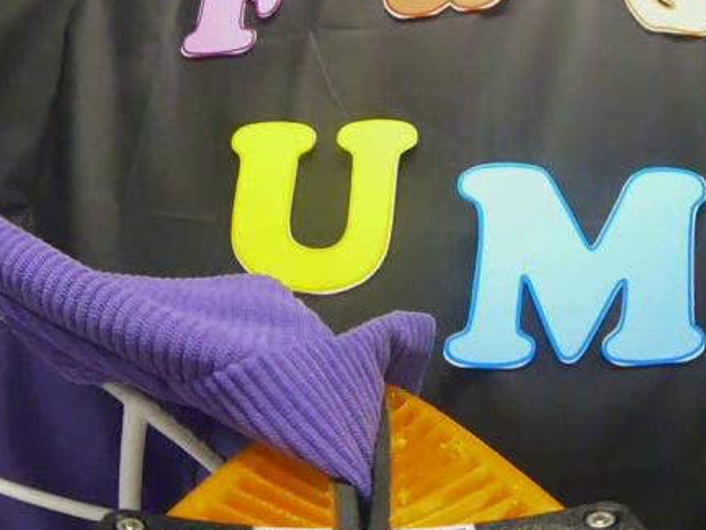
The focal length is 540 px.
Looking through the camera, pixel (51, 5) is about 103.4 centimetres away.
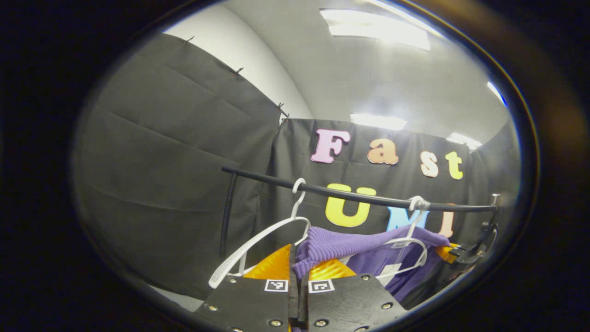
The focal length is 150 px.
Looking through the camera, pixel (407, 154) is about 86.7 centimetres away.
